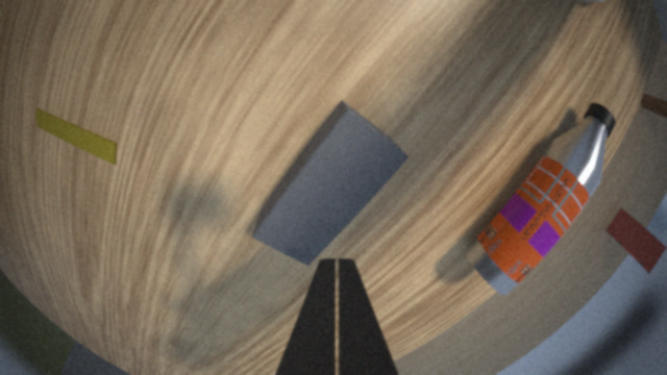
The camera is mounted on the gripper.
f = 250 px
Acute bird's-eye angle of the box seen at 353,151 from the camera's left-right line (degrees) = 53
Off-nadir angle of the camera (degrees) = 28
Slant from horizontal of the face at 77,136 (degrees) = 0
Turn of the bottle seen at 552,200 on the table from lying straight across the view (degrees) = 57
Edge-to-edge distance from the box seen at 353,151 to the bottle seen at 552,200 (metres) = 0.107
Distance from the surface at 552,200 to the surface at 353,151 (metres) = 0.150
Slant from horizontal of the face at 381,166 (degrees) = 0
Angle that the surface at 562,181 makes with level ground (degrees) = 60
